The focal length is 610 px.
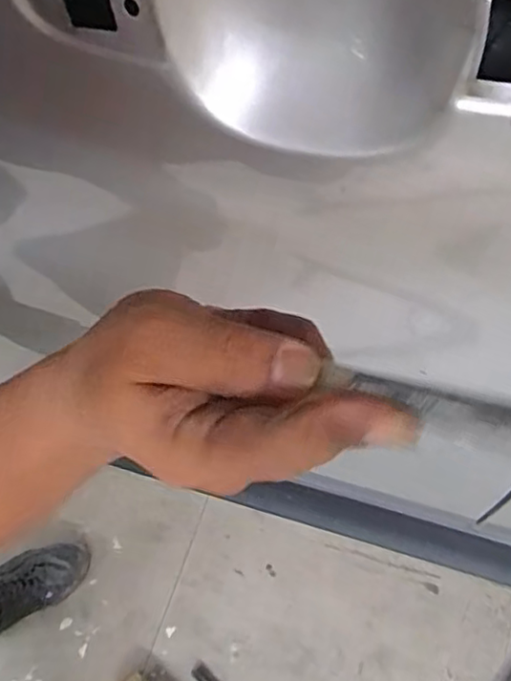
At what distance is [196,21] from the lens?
0.24 metres

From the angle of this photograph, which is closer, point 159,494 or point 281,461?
point 281,461

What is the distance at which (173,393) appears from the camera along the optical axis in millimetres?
218

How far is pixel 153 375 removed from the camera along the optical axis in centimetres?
21.6

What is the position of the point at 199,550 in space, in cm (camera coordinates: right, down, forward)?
(-10.1, 38.3, 107.6)

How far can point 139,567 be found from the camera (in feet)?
3.54

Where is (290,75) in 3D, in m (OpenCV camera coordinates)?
(0.015, -0.099, 0.252)

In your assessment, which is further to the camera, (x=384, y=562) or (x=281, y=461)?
(x=384, y=562)

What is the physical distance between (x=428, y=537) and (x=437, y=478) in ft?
0.35

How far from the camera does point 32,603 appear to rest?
39.89 inches

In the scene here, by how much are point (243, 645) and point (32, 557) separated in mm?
393

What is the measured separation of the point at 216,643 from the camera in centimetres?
99.5

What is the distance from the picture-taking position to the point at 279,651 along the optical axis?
0.98 meters

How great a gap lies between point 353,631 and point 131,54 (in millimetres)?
985

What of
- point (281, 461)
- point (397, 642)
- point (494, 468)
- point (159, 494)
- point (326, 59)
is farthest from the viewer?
point (159, 494)

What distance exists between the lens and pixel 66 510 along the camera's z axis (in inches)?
43.45

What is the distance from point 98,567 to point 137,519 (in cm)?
11.0

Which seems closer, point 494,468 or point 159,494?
point 494,468

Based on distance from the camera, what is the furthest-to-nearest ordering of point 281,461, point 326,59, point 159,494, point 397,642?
point 159,494 > point 397,642 > point 326,59 > point 281,461

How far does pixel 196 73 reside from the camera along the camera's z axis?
258 millimetres

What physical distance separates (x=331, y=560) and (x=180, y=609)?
0.924 feet

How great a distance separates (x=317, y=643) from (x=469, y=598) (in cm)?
28.2

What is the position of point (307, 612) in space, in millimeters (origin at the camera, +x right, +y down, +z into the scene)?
(90, 479, 1017)
